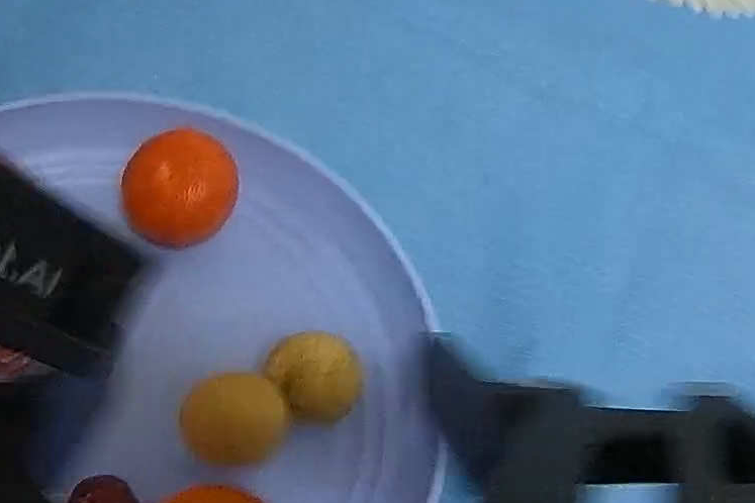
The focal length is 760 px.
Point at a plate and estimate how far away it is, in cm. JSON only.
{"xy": [303, 254], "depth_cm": 23.7}
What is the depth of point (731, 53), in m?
0.346
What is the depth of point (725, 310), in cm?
24.4
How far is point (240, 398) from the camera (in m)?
0.186
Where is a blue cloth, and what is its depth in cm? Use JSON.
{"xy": [629, 194], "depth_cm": 27.9}
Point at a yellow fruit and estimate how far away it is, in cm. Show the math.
Position in the image: (314, 367)
Edges: (290, 336), (347, 413)
Size in the image = √((347 − 290)² + (413 − 336)²) = 96 px
Physical size ≈ 2.7 cm
Depth = focal length × physical size / size in the image = 760 × 2.7 / 96 = 21.4 cm
